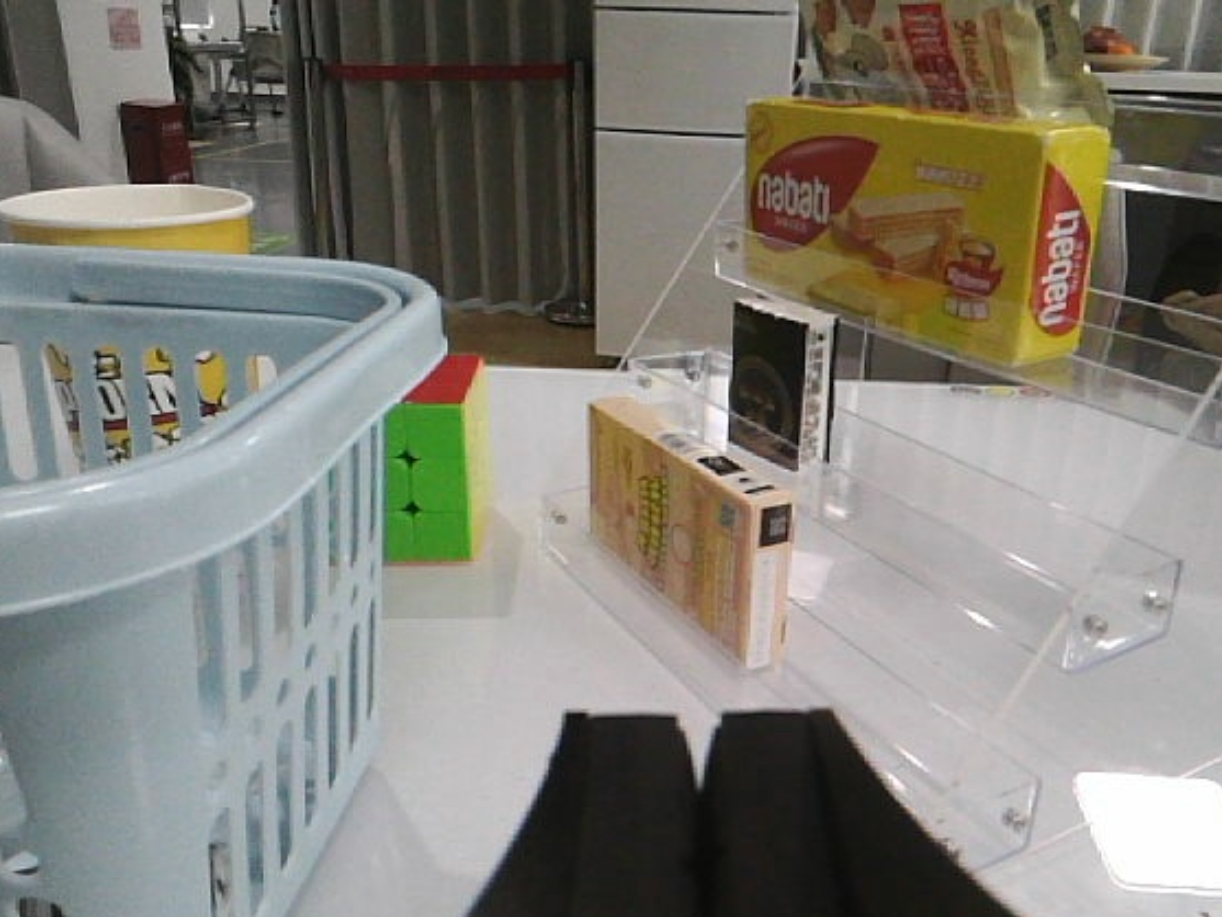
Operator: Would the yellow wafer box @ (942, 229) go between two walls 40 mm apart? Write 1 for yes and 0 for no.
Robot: 0
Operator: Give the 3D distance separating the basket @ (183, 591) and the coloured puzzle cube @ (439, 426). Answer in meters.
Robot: about 0.317 m
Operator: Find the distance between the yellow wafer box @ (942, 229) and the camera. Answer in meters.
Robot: about 0.451 m
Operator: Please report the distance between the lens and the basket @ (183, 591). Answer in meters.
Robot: about 0.235 m
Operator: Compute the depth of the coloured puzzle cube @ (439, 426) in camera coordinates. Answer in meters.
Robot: about 0.546 m
